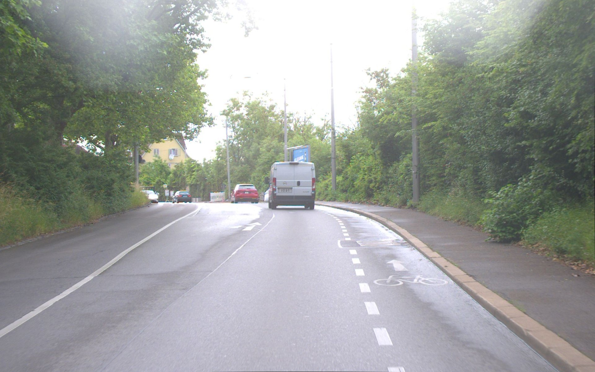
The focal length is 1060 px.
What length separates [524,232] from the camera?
19.3 metres

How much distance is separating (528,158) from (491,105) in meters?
1.63

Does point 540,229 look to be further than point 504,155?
No

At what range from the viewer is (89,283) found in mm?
15120

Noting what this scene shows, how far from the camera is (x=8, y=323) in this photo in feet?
36.7

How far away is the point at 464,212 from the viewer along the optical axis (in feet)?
91.4

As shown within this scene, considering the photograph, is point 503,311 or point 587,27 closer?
point 503,311

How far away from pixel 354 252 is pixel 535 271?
5.48 m

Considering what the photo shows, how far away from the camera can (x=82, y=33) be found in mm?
34088

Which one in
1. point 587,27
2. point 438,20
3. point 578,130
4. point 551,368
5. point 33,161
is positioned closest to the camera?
point 551,368

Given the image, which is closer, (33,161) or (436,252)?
(436,252)

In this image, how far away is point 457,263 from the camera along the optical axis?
53.1 feet

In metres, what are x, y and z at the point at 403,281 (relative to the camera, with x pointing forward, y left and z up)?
(14.49, -1.47, -1.34)

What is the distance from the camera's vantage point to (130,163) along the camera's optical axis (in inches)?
1857

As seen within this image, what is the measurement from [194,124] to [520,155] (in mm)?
34946

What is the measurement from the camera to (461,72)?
86.9 feet

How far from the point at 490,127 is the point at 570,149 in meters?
6.45

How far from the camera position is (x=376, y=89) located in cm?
5738

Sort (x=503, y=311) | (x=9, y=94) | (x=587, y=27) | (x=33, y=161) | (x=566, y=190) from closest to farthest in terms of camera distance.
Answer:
(x=503, y=311)
(x=587, y=27)
(x=566, y=190)
(x=9, y=94)
(x=33, y=161)

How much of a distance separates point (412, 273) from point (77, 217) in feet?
65.9

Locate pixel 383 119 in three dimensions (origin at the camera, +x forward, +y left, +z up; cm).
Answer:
(5191, -432, 305)

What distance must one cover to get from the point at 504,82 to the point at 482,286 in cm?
871

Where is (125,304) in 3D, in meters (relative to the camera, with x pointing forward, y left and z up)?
(12.41, 1.98, -1.42)
